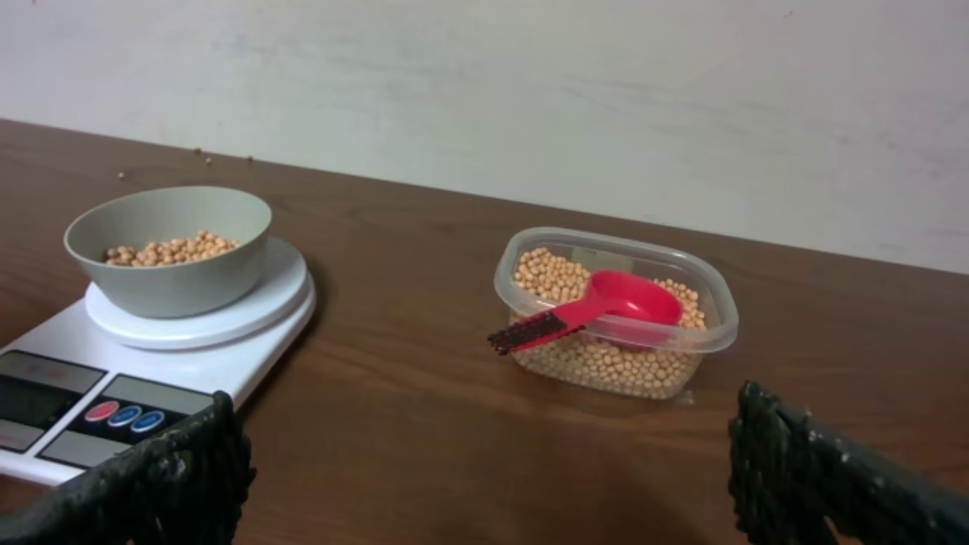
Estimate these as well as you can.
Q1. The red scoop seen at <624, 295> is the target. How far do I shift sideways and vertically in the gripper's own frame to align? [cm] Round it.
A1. In the gripper's own frame, pointing the fingers straight at the red scoop seen at <624, 295> calls for a shift of 10 cm right and 9 cm down.

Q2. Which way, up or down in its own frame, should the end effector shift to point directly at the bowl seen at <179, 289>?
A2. To aim directly at the bowl seen at <179, 289>, the end effector must shift, in its own frame, down.

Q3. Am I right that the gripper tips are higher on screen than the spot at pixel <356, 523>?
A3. Yes.

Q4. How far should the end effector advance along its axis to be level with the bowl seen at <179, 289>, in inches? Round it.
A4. Roughly 7 in.

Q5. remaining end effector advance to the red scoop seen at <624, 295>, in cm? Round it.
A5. Approx. 23 cm.

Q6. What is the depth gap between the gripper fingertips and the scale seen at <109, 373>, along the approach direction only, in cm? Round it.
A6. Approx. 17 cm.

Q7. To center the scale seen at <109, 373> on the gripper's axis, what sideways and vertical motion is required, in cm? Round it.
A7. In gripper coordinates, pointing the fingers straight at the scale seen at <109, 373> calls for a shift of 22 cm left and 11 cm down.

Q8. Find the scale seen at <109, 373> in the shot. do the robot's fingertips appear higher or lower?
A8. The robot's fingertips are lower in the shot.

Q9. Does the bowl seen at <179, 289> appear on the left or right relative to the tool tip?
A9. Left, judging by the image.

